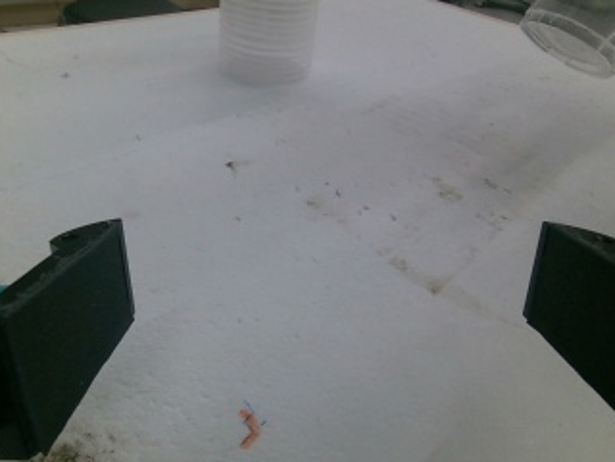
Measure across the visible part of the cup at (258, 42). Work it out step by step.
Actual size ≈ 6.5 cm
Edge pixels: (221, 42), (312, 42)
Size in pixels = 312 - 221 = 91 px
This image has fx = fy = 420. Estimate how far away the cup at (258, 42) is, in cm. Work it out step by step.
Depth = focal length * actual size / size in pixels = 420 * 6.5 / 91 = 30.0 cm
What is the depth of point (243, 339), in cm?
14.4
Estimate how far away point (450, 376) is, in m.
0.142
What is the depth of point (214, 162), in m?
0.224
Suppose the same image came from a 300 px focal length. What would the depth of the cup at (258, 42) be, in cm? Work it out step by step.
Depth = focal length * actual size / size in pixels = 300 * 6.5 / 91 = 21.4 cm
